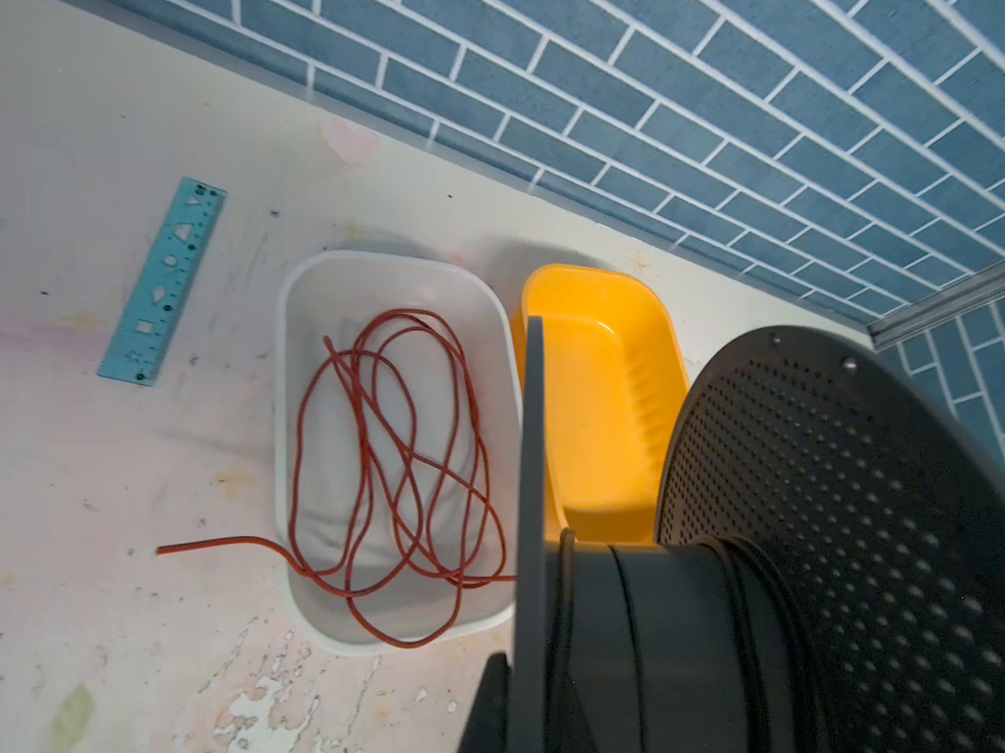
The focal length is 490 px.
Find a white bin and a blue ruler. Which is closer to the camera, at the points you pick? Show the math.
White bin: pixel (348, 285), depth ≈ 37.0 cm
Blue ruler: pixel (146, 327), depth ≈ 33.3 cm
Comparison: 33.3 < 37.0
Answer: blue ruler
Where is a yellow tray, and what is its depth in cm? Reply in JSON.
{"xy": [614, 363], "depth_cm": 50.6}
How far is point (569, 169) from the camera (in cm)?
56.1
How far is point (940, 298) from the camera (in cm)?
73.2
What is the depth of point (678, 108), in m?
0.488
